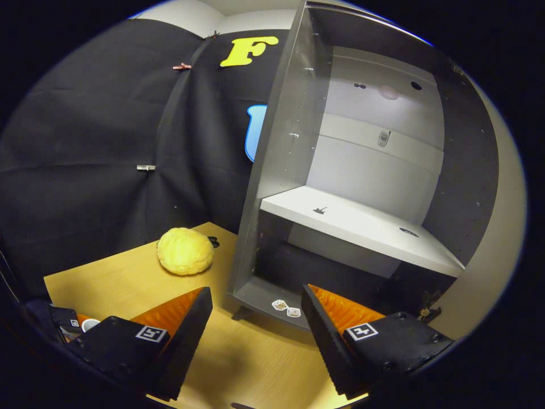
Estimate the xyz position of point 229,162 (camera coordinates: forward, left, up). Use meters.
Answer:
(0.713, 0.174, 0.197)

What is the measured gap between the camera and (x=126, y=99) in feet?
1.620

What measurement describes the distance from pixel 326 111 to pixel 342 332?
0.539 m

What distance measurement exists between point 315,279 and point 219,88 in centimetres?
92.6

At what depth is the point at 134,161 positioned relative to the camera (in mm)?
677

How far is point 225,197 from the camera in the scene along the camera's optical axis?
29.45 inches

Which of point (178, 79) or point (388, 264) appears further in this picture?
point (178, 79)

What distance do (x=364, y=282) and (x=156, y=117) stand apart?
46.74 inches

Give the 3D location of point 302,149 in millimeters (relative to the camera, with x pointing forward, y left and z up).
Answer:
(367, -64, 131)

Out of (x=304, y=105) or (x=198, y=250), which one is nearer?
(x=304, y=105)

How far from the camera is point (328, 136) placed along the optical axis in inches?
17.81

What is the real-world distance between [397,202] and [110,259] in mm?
865

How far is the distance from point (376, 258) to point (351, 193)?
9.37 inches

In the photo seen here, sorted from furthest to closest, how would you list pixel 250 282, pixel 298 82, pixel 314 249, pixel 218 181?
pixel 218 181, pixel 314 249, pixel 250 282, pixel 298 82

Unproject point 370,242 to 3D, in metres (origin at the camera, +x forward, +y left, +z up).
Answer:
(0.196, -0.121, -0.051)

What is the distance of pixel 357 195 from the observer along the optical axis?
44.9cm

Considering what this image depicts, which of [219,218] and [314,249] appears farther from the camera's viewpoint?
[219,218]

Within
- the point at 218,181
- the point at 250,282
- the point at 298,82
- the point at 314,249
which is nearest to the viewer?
the point at 298,82

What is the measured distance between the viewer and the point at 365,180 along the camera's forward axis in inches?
17.06

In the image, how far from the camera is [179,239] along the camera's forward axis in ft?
1.467

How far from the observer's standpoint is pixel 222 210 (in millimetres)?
762

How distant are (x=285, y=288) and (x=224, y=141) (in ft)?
2.145

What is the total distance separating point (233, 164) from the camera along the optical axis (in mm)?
710
